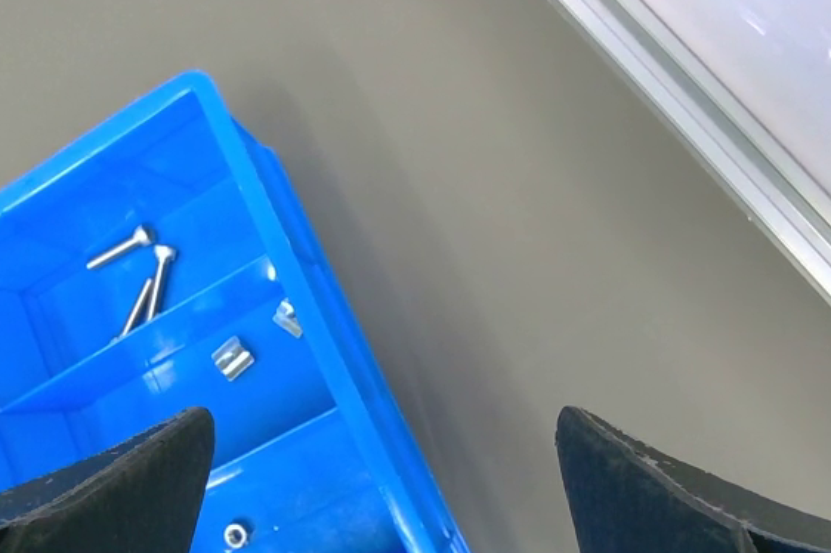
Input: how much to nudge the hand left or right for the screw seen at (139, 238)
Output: 153mm left
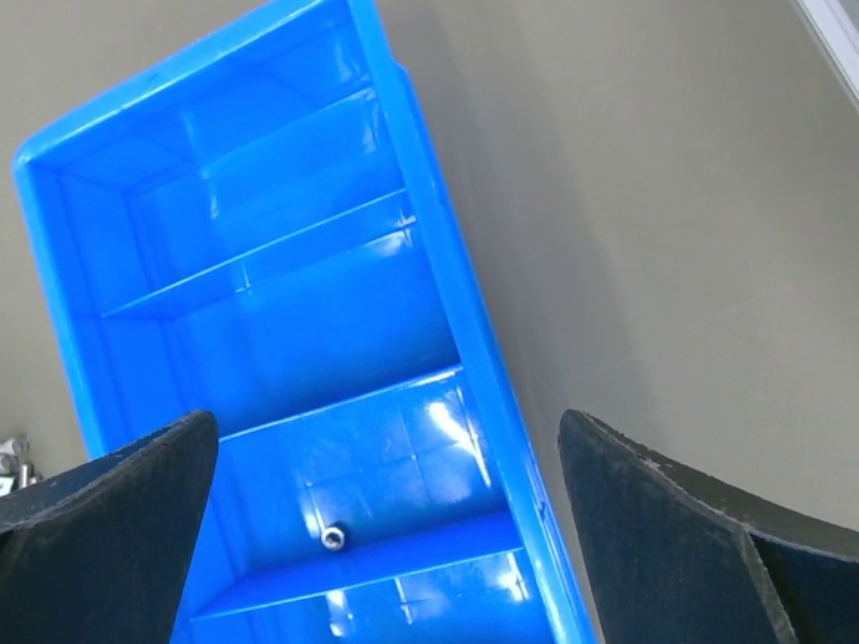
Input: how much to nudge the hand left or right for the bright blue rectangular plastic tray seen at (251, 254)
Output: 68mm left
